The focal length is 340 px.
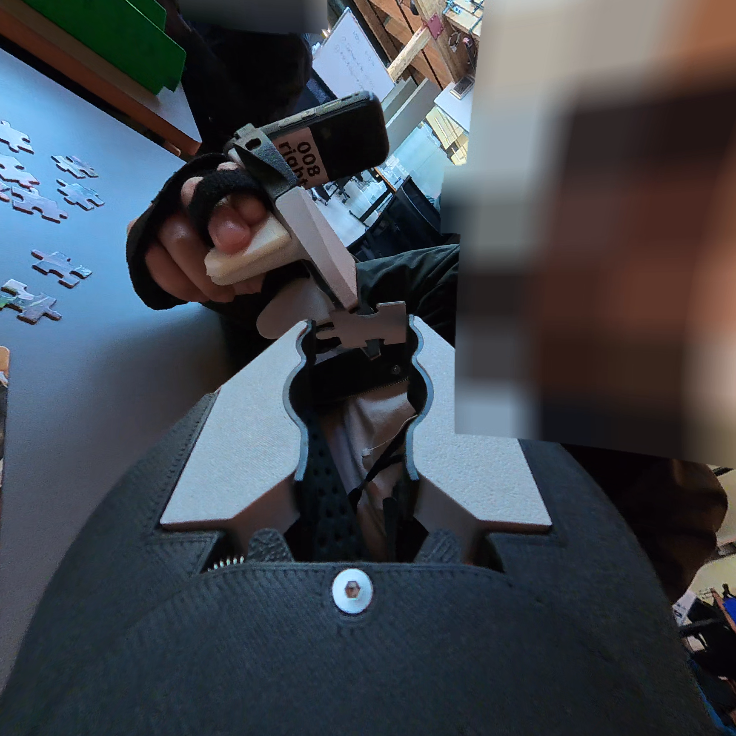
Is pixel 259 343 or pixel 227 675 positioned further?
pixel 259 343

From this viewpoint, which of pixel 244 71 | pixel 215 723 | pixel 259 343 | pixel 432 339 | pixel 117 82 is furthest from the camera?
pixel 244 71

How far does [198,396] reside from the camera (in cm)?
33.4

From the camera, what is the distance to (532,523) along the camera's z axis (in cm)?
6.4

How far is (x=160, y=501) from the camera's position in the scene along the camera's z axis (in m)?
0.07

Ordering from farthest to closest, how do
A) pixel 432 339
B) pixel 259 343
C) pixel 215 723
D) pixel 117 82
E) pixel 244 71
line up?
pixel 244 71, pixel 117 82, pixel 259 343, pixel 432 339, pixel 215 723

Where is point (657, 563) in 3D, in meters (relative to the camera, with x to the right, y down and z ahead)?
(0.257, 0.173, 0.318)

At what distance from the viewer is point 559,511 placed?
6.6 centimetres

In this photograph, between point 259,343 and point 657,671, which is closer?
point 657,671

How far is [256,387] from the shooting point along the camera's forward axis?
9.6 centimetres

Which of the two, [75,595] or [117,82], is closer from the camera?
[75,595]

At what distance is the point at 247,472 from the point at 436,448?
42 mm

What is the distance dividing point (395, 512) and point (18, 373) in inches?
14.03

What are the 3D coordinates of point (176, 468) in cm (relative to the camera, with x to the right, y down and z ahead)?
(-4.1, 2.1, 7.4)

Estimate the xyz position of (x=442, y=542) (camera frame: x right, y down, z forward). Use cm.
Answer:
(1.3, 3.0, 6.1)

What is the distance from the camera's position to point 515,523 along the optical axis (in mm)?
64

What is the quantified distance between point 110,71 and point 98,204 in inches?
15.67

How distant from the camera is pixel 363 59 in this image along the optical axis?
329.3 centimetres

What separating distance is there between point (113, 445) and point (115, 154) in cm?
45.4

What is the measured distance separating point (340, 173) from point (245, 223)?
12.1cm

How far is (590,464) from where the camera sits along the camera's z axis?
34.3cm

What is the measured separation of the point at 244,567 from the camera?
54 millimetres

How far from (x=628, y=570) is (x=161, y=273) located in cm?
22.5
